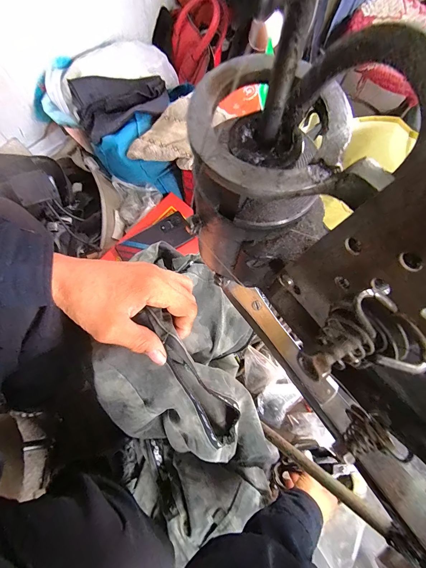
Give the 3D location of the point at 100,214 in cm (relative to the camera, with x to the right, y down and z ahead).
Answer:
(-24.5, -15.0, 60.8)

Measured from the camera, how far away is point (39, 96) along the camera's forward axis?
23.64 inches

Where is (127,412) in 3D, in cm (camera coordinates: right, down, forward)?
(-10.3, 15.5, 33.7)

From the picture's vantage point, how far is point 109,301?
24.2 centimetres

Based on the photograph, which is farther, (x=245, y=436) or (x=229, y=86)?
(x=245, y=436)

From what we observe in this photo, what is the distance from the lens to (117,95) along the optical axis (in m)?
0.584

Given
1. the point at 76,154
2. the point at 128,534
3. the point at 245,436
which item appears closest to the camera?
the point at 128,534

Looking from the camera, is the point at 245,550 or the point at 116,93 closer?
the point at 245,550

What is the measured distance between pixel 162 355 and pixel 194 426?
0.095 meters

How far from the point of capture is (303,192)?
3.59 inches

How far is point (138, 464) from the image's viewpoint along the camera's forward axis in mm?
545

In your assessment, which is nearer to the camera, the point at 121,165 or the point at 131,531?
the point at 131,531

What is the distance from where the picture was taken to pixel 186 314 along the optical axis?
0.892ft

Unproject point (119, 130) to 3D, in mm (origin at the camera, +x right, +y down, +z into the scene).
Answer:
(-186, -306, 558)

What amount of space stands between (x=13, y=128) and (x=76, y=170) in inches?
5.42

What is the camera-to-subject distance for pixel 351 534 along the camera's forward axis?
1.703 ft

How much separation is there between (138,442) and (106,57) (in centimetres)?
78.7

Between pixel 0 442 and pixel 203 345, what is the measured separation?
34.6 centimetres

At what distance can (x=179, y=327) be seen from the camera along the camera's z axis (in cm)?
28.0

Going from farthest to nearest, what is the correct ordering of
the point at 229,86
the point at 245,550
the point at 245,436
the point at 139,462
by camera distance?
the point at 139,462
the point at 245,436
the point at 245,550
the point at 229,86

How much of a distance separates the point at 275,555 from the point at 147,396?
24.8 centimetres

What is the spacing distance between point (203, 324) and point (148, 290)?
118 mm

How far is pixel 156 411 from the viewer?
0.322 metres
